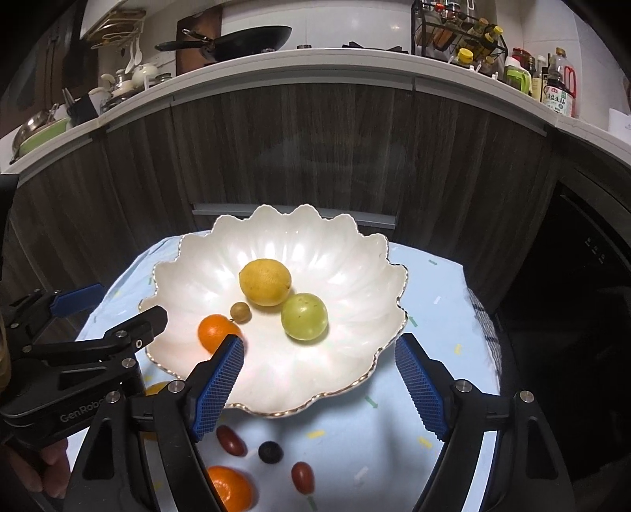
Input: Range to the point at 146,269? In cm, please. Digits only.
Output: 33.9
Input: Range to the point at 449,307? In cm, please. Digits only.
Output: 27.8
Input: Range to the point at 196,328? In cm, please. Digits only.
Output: 25.4
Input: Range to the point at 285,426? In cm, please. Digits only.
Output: 18.6
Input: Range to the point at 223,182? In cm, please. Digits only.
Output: 58.7
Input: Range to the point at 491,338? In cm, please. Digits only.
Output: 24.6
